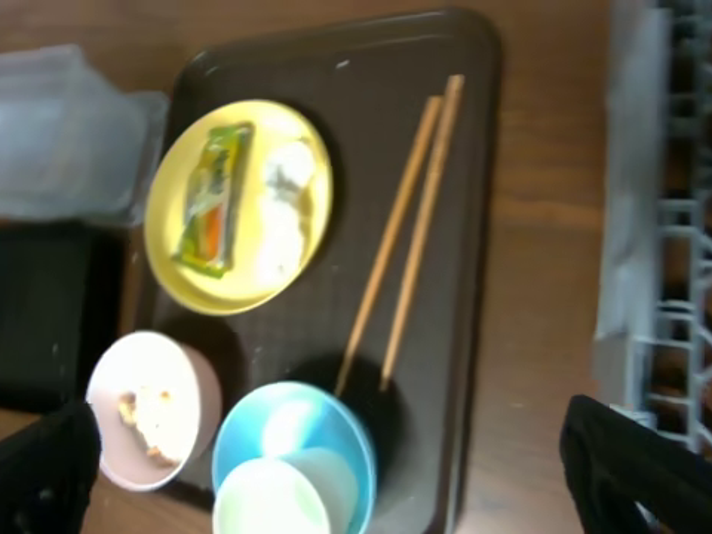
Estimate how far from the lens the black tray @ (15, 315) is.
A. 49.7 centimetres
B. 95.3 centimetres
A.
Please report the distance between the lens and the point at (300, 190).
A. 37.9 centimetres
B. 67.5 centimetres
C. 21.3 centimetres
A.
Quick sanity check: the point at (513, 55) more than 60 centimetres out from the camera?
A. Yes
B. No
B.
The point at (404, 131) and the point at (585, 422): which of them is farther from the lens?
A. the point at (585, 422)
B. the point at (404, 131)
B.
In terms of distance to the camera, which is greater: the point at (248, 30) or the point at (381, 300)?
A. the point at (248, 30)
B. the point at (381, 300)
A.
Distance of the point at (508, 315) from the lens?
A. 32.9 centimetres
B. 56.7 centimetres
A.
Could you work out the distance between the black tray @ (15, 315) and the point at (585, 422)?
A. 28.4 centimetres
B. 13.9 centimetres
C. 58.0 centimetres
C.
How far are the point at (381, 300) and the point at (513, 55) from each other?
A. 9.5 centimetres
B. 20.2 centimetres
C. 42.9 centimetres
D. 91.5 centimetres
B.
